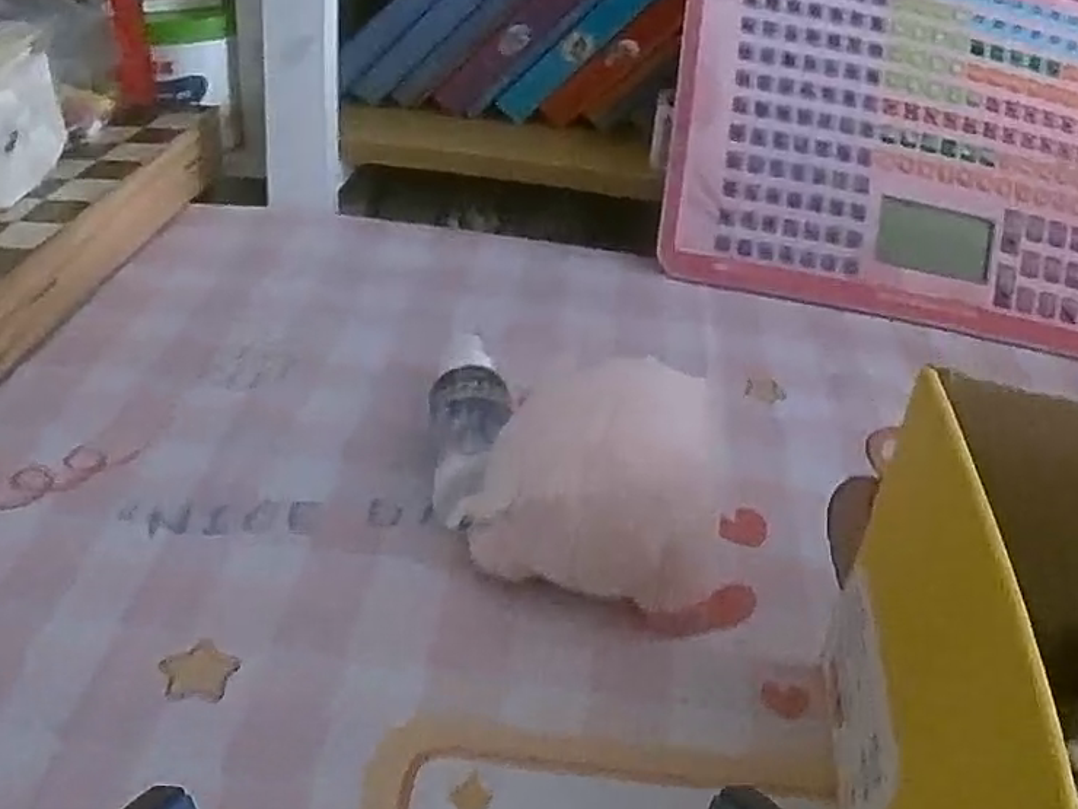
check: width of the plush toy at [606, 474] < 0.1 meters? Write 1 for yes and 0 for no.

1

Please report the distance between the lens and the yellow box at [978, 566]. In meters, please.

roughly 0.230 meters

